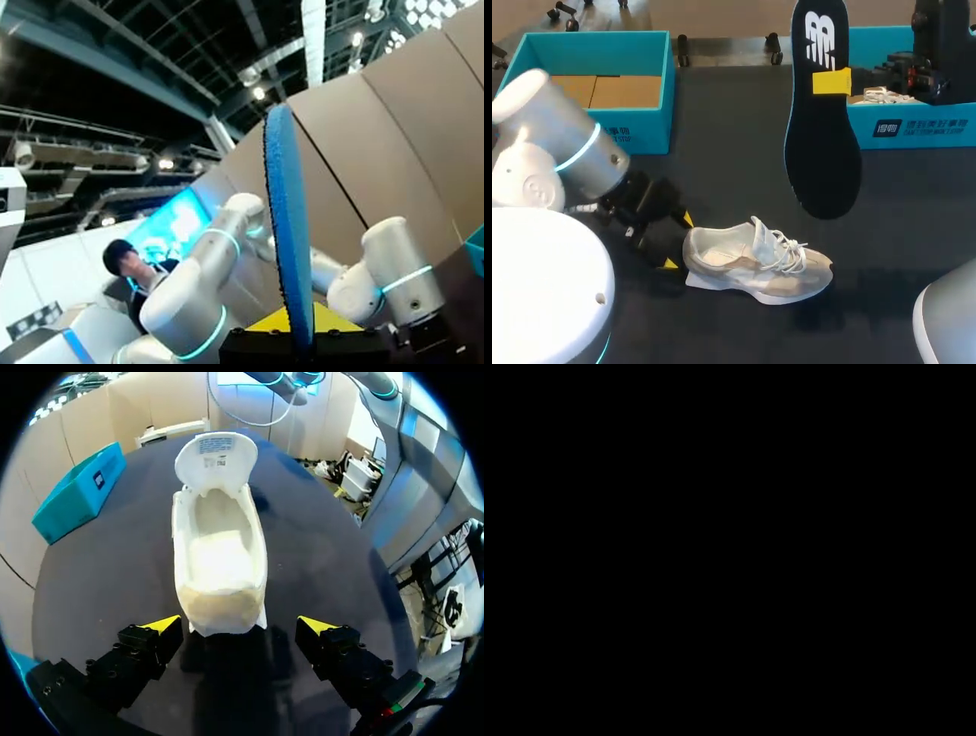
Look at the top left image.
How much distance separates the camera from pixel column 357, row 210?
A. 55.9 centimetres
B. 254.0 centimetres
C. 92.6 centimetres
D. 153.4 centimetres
D. 153.4 centimetres
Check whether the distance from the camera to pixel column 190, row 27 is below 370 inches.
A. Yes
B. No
A. Yes
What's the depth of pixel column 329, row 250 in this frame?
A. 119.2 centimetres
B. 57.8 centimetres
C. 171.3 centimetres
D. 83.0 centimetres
C. 171.3 centimetres
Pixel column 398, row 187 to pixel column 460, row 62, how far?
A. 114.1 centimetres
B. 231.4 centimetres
A. 114.1 centimetres
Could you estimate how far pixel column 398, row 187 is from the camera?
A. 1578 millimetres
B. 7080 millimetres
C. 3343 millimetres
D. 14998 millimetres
A. 1578 millimetres
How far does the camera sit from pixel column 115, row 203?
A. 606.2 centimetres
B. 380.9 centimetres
A. 606.2 centimetres
